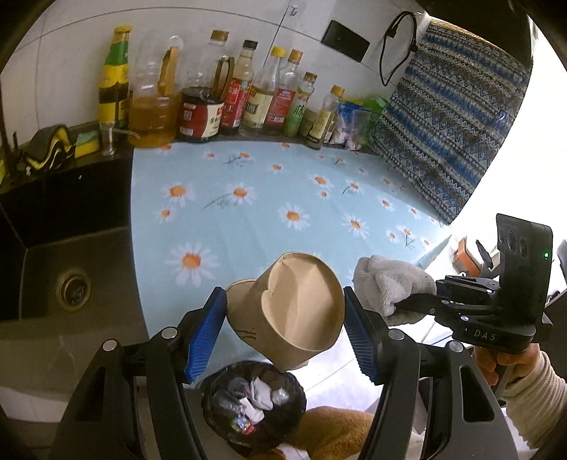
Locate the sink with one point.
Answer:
(71, 276)

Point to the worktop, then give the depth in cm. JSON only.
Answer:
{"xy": [248, 219], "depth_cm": 32.9}

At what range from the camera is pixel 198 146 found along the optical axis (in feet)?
1.38

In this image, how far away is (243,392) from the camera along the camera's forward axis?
0.47 meters

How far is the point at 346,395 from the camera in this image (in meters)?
0.95

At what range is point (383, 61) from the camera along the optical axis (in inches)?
21.13

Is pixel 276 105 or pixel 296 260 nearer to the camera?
pixel 296 260

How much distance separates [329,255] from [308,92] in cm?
45.7

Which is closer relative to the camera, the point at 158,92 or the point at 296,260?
the point at 296,260

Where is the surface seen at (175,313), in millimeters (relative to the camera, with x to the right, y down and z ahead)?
(-116, 82, 203)

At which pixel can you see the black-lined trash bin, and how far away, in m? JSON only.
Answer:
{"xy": [253, 407], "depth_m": 0.447}

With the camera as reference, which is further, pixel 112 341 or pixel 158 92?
pixel 158 92

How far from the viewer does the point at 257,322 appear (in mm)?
90

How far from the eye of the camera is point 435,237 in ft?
1.76

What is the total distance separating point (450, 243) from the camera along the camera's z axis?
256.6cm

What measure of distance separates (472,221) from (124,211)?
11.907 ft

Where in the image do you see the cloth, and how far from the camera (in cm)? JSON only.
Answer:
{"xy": [386, 283], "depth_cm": 15.1}

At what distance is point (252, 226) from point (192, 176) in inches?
5.93

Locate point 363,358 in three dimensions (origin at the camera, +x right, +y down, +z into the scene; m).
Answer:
(0.032, 0.049, 0.074)

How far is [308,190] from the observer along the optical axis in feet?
1.44

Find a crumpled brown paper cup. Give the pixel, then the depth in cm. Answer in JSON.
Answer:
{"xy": [294, 311], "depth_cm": 8.5}

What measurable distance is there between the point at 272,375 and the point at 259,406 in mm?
98
